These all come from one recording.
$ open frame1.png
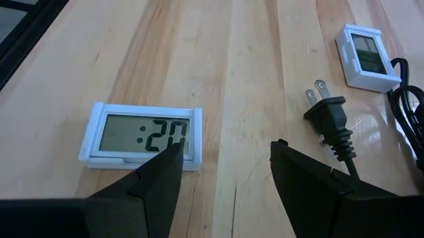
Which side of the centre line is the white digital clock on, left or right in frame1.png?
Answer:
left
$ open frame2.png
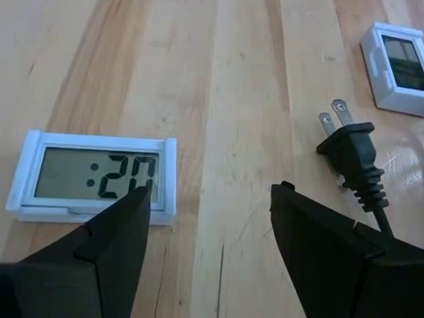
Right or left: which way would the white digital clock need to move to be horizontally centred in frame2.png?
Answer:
right
